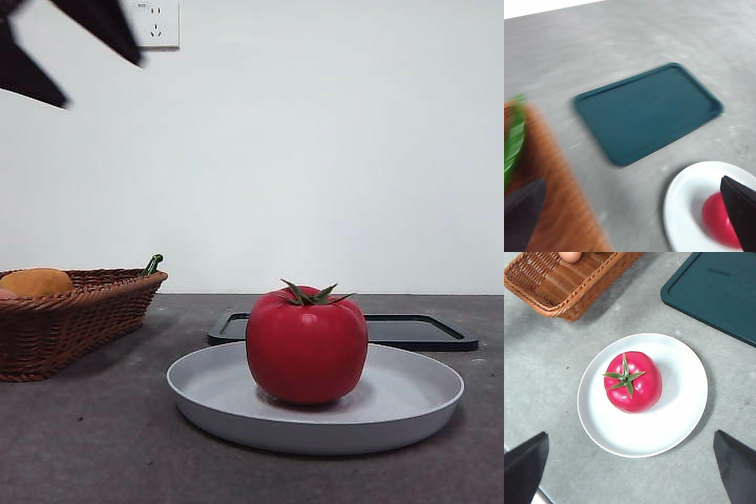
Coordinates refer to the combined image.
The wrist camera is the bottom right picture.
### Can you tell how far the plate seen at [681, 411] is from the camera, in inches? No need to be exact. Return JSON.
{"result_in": 14}

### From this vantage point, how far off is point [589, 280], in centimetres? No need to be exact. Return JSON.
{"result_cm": 44}

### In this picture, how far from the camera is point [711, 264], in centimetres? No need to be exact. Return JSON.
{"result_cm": 46}

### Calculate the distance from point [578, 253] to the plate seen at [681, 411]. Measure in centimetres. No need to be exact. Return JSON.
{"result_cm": 37}

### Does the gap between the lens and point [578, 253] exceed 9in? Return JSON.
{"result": true}

